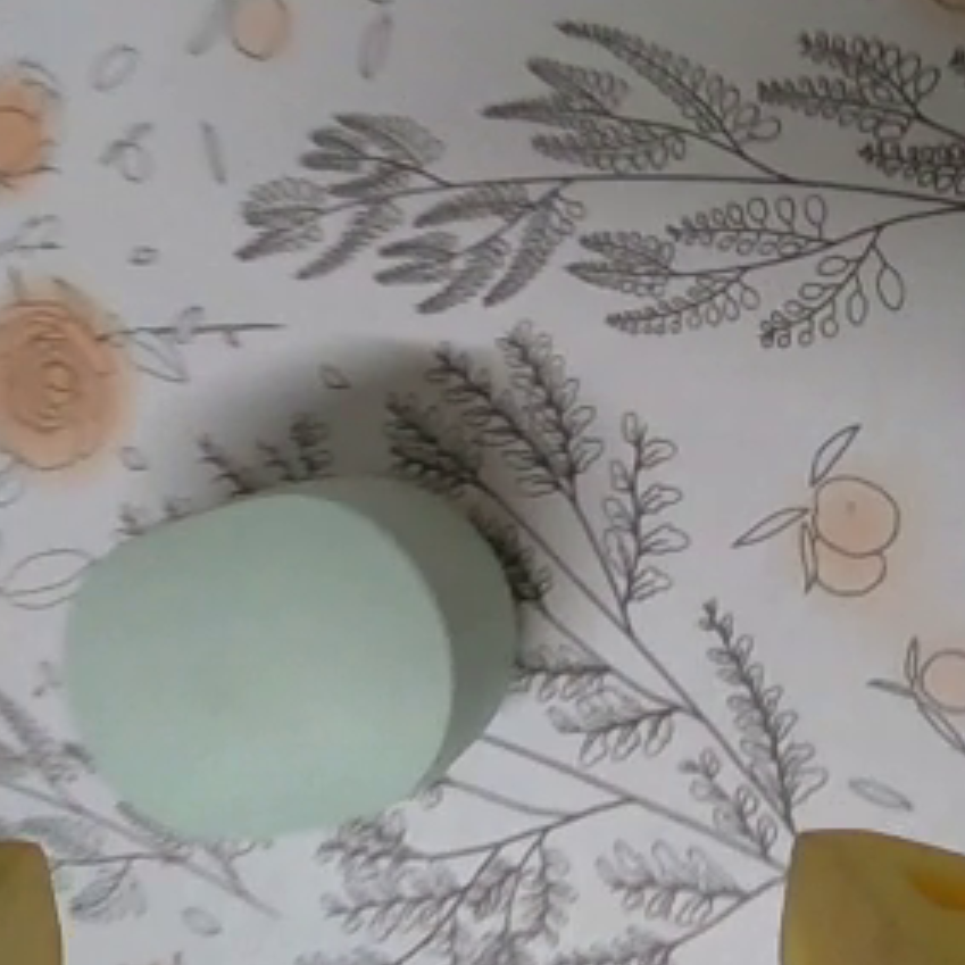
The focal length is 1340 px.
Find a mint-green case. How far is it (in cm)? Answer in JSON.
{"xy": [291, 656], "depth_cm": 15.7}
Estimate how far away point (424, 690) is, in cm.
14.9
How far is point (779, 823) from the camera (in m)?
0.155
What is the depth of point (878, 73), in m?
0.142
